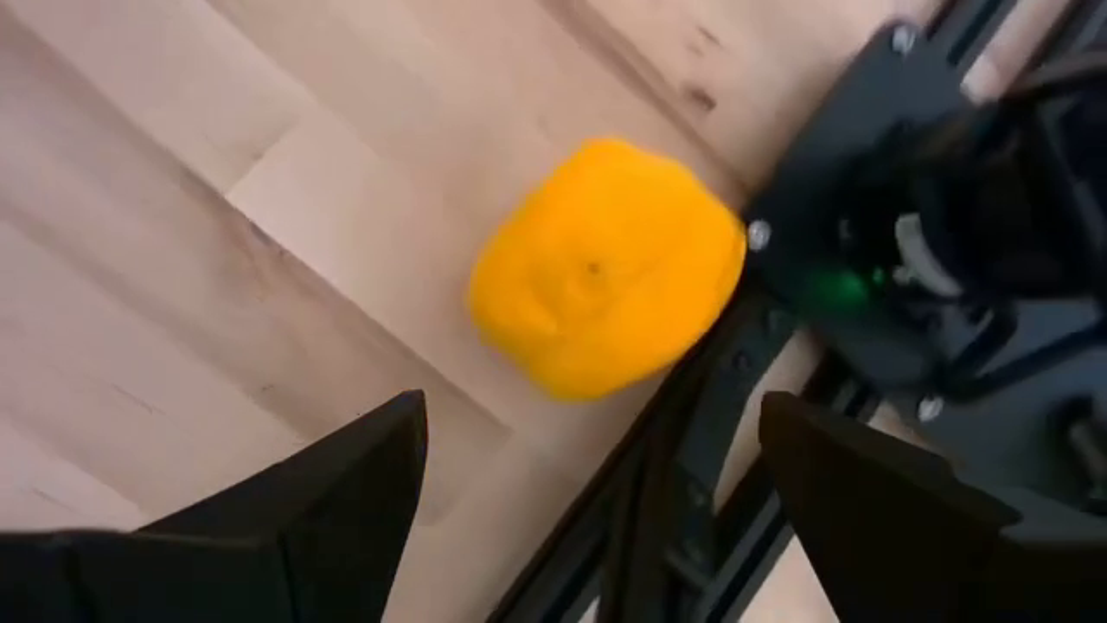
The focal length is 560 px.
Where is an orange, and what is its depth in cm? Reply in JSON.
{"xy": [609, 267], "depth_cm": 14.8}
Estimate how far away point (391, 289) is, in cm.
19.8
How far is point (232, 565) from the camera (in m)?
0.048
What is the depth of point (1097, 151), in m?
0.125
